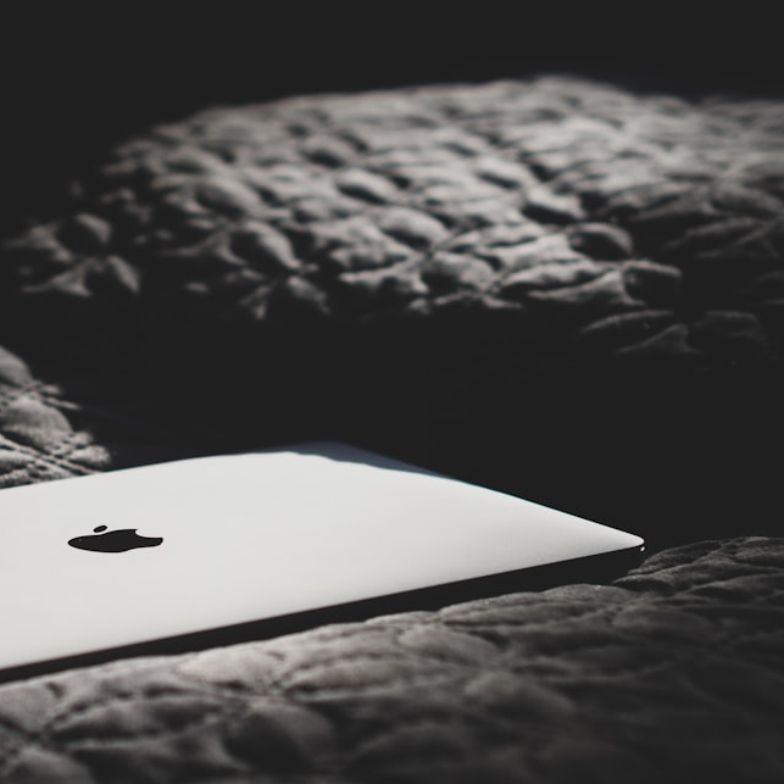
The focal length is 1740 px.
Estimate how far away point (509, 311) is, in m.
0.77
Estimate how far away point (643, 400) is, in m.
0.71
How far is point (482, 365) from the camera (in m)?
0.76
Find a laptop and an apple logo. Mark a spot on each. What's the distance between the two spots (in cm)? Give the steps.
Laptop: pixel (95, 568), depth ≈ 57.6 cm
Apple logo: pixel (114, 540), depth ≈ 61.2 cm
Difference in the image plane ≈ 0.9 cm
Depth difference = 61.2 - 57.6 = 3.6 cm
Total distance = √(difference in the image plane² + depth difference²) = √(0.9² + 3.6²) = 3.7 cm
